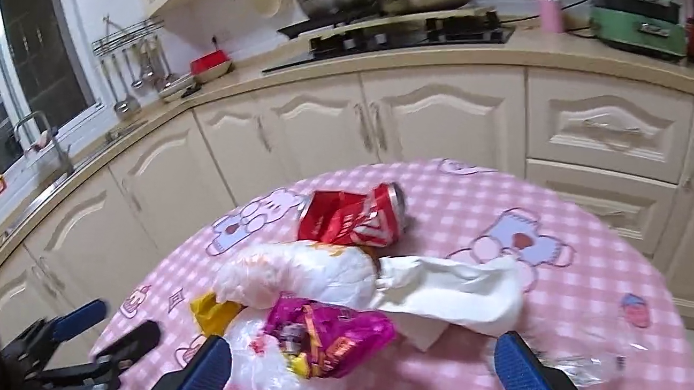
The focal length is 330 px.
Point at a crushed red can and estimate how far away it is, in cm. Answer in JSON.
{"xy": [355, 220], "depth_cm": 28.7}
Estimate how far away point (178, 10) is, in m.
1.366
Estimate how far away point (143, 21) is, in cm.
121.8
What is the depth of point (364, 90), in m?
0.790
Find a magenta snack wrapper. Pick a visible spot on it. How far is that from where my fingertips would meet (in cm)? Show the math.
Where the fingertips would meet: pixel (366, 334), depth ≈ 12.9 cm
Magenta snack wrapper: pixel (333, 335), depth ≈ 15.6 cm
Forward = object depth - fingertip depth = 15.6 - 12.9 = 2.7 cm
Right of the fingertips ≈ -1.6 cm
Down from the fingertips ≈ 0.8 cm
Distance = sqrt(forward^2 + right^2 + down^2) = sqrt(2.7^2 + (-1.6)^2 + 0.8^2) = 3.2 cm
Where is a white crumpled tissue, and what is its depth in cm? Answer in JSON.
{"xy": [457, 296], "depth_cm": 18.7}
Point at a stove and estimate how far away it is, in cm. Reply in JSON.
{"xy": [404, 33], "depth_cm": 86.6}
